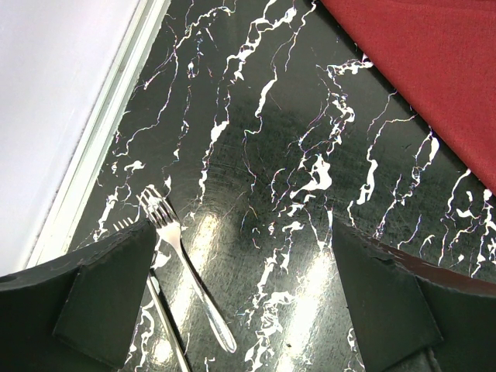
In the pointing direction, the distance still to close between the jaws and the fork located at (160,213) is 11.3 cm.
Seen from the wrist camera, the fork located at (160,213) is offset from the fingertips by 9.7 cm to the left.
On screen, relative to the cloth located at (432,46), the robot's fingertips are lower.
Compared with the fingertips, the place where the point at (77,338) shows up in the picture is lower.
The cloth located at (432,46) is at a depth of 33.6 cm.
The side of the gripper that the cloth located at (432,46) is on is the right.
